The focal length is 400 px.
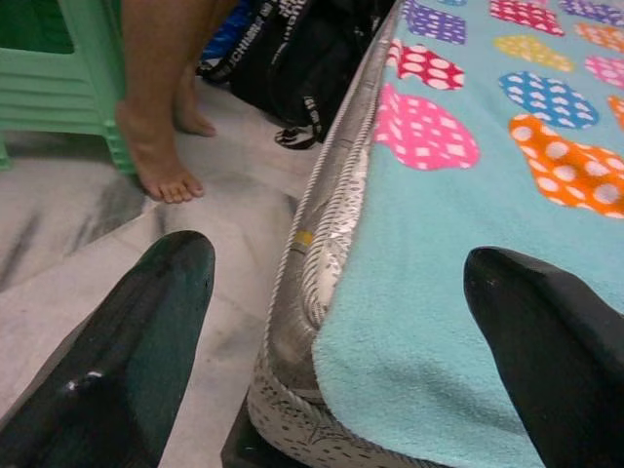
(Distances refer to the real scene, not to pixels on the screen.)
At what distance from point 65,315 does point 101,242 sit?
0.162 metres

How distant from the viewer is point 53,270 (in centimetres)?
72.8

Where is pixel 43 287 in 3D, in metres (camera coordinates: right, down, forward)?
(-0.487, 0.095, 0.703)

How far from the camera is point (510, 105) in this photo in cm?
47.4

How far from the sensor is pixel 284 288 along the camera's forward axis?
0.282 meters

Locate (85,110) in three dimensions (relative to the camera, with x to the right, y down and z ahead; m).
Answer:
(-0.464, -0.249, 0.791)

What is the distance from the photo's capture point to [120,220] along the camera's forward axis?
2.677ft

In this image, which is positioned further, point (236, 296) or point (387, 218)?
point (236, 296)

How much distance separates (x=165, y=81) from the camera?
26.43 inches

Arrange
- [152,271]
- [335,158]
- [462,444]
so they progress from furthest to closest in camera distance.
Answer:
[335,158]
[462,444]
[152,271]

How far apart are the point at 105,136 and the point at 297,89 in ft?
1.574

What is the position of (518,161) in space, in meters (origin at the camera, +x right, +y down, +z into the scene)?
(0.199, -0.072, 0.387)

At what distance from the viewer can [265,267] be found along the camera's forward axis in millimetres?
786

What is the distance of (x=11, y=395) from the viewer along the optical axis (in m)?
0.581

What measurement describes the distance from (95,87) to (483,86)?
0.693 m

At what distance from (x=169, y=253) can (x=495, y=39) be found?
0.716m

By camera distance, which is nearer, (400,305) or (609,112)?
(400,305)

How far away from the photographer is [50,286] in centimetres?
70.7

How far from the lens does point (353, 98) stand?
0.499 meters

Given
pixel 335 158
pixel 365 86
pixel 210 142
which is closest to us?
pixel 335 158

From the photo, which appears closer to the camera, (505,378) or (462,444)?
(505,378)

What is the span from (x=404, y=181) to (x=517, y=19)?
60.3cm

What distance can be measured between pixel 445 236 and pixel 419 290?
0.195 feet
